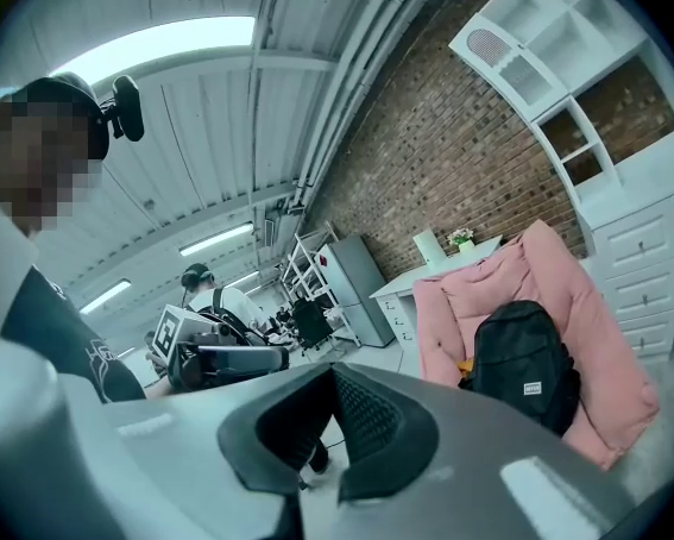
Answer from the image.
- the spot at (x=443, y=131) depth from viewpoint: 1.1 m.
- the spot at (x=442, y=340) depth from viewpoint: 0.6 m.
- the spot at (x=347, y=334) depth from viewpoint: 2.9 m.
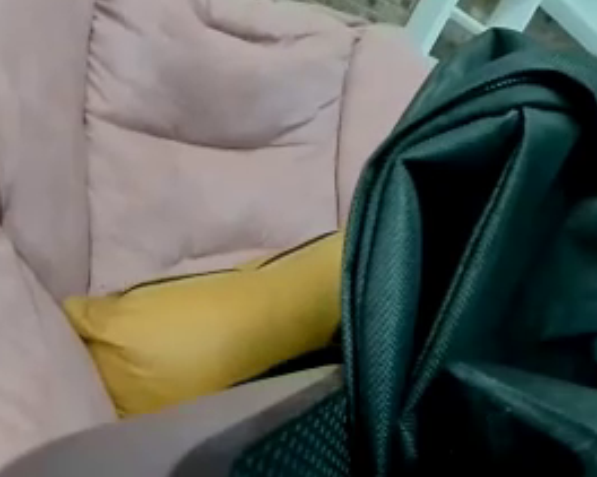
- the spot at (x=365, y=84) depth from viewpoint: 0.5 m.
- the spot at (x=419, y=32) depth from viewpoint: 0.9 m.
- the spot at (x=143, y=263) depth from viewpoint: 0.4 m.
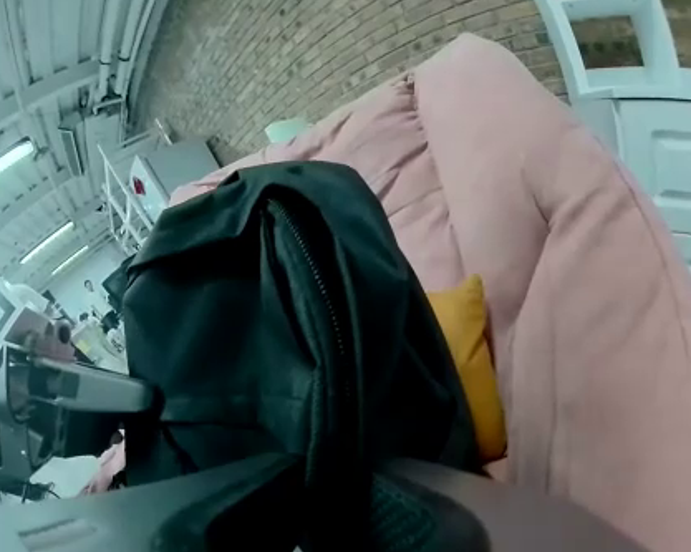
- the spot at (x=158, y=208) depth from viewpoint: 1.6 m.
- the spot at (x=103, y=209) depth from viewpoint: 3.1 m.
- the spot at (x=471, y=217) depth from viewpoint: 0.3 m.
